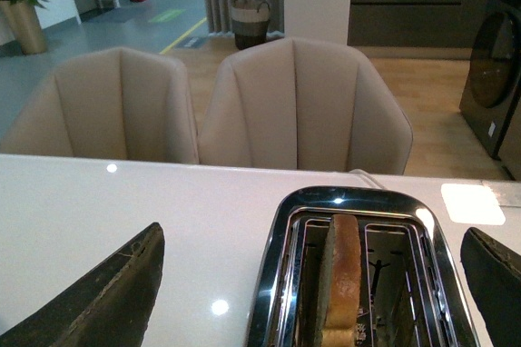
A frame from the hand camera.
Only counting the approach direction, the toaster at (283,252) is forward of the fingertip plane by 14.4cm.
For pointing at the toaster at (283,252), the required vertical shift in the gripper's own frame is down.
